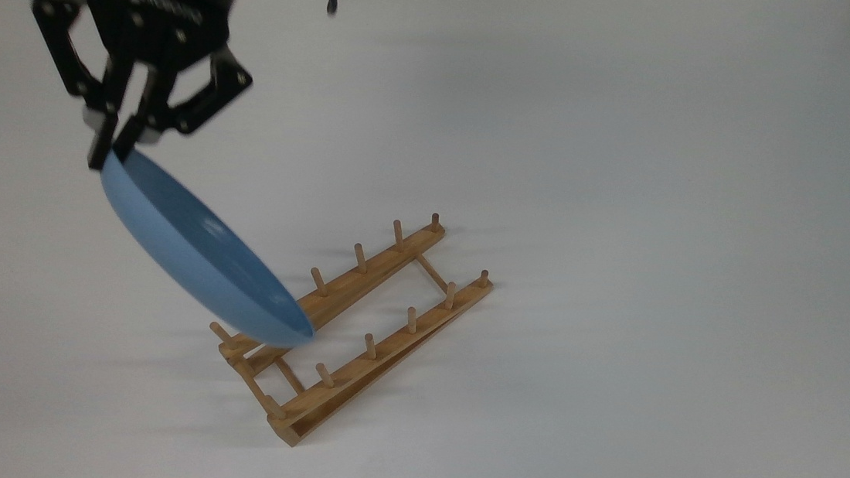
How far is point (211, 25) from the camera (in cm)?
41.9
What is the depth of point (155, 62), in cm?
41.4
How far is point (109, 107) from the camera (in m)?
0.411
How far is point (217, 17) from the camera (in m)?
0.419
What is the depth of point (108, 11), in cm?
39.2
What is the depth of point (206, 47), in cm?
42.3
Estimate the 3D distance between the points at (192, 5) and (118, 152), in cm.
10.3
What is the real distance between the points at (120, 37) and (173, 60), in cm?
3.1
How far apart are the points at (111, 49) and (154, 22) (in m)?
0.030
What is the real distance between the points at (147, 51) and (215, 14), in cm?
4.6
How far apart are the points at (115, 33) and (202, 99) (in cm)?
6.0
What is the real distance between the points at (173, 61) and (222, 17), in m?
0.040
